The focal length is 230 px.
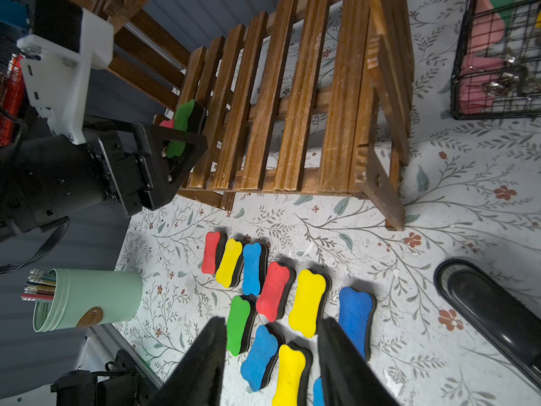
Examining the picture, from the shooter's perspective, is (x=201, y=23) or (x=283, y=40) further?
(x=201, y=23)

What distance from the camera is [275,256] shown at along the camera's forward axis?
354 millimetres

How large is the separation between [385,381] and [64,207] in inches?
12.95

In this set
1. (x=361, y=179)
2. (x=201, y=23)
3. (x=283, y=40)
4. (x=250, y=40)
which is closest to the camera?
(x=361, y=179)

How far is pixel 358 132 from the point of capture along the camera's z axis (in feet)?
0.53

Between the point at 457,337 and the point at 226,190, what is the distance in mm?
260

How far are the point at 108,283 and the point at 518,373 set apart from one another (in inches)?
24.97

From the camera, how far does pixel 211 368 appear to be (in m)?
0.08

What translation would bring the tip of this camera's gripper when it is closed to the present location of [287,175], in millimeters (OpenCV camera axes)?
(12, -71, 93)

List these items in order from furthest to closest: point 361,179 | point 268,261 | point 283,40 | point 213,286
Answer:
point 213,286 → point 268,261 → point 283,40 → point 361,179

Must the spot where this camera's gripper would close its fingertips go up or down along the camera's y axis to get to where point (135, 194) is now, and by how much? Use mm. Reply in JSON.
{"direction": "up", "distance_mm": 56}

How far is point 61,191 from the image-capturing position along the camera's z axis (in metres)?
0.17

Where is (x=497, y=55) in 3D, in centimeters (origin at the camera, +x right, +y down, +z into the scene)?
(25.3, -15.3, 24.7)

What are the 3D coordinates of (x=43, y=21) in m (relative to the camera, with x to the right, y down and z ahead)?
(-0.146, -0.109, 0.147)

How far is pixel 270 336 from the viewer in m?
0.30

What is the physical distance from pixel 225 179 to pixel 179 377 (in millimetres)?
184

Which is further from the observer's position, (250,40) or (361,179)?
(250,40)

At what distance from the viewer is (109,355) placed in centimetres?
54.7

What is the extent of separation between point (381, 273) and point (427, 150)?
0.482 feet

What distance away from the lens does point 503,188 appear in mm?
220

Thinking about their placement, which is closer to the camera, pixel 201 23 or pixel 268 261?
pixel 268 261

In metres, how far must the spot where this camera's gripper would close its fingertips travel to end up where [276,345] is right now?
0.23

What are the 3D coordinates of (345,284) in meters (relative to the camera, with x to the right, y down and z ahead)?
(0.094, 0.094, 0.284)

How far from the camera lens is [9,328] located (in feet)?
1.78

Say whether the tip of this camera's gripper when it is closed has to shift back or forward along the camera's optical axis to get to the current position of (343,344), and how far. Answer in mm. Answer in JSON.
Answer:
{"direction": "back", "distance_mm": 21}

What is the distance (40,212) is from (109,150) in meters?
0.06

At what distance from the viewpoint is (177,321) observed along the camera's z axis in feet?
1.46
